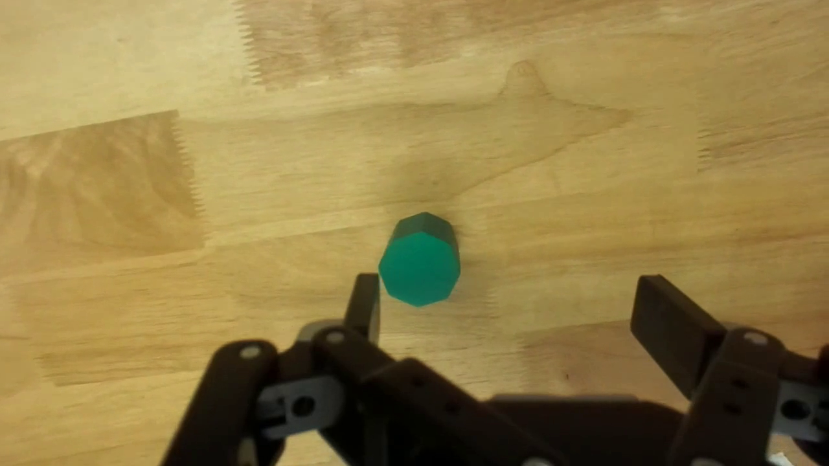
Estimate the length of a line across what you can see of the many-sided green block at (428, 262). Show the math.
Physical size ~ 3.7 cm
Edges: (387, 244), (459, 276)
Apparent size = sqrt((459 - 387)**2 + (276 - 244)**2) = 79 px
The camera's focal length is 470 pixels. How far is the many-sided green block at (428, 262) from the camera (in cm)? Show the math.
Depth = focal length * physical size / apparent size = 470 * 3.7 / 79 = 22.0 cm
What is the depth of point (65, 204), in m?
0.269
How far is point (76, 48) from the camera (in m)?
0.246
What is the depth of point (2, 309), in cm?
29.1
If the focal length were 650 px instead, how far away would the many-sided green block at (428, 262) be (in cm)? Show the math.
Depth = focal length * physical size / apparent size = 650 * 3.7 / 79 = 30.4 cm
